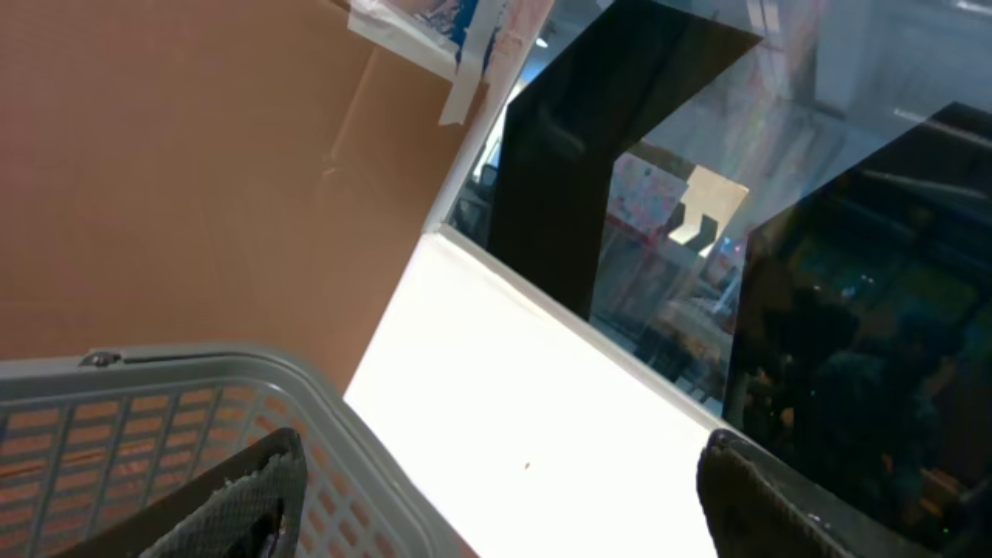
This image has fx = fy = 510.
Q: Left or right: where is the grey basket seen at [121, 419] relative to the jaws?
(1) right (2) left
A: 2
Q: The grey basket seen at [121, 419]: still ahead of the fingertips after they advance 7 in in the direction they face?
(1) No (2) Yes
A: 2
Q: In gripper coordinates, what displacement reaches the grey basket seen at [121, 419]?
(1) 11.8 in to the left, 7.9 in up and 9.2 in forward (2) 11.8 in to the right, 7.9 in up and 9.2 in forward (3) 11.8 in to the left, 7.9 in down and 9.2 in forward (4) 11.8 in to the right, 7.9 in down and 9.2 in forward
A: 3
